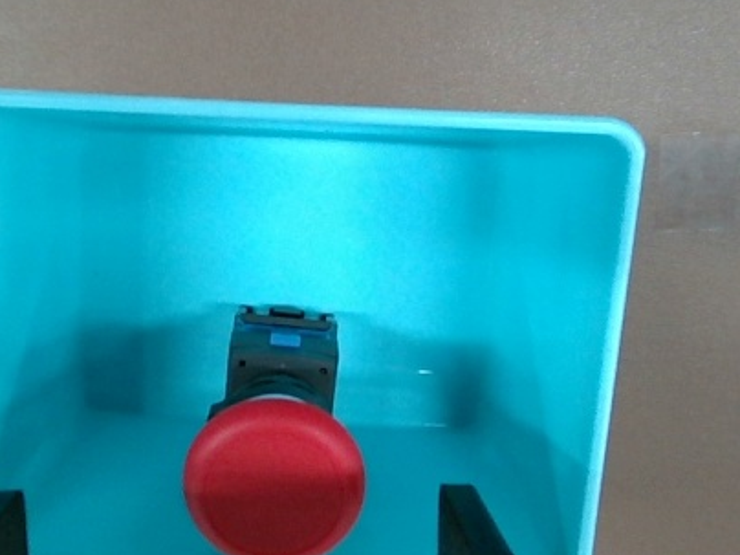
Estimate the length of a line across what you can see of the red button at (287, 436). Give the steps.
Actual size ≈ 3.4 cm
Edges: (196, 436), (352, 436)
Size in the image = 352 − 196 = 156 px
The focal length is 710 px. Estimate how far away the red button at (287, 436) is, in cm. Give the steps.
Depth = focal length × actual size / size in the image = 710 × 3.4 / 156 = 15.5 cm
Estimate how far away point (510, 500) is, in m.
0.198
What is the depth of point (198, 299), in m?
0.232
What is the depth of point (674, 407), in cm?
23.2
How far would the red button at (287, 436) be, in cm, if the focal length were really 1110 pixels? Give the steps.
Depth = focal length × actual size / size in the image = 1110 × 3.4 / 156 = 24.2 cm
